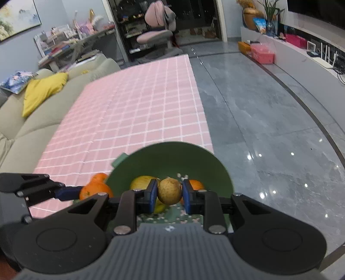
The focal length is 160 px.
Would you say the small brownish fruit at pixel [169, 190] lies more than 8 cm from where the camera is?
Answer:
yes
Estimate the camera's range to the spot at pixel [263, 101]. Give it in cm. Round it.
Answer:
Estimated at 103 cm.
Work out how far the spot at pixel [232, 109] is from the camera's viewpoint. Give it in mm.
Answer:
Looks like 1043 mm.
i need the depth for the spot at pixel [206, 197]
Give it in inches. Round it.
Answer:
The depth is 4 in.
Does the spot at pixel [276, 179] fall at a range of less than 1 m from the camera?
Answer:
yes
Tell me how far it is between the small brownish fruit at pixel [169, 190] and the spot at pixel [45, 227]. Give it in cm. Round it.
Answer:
roughly 10 cm
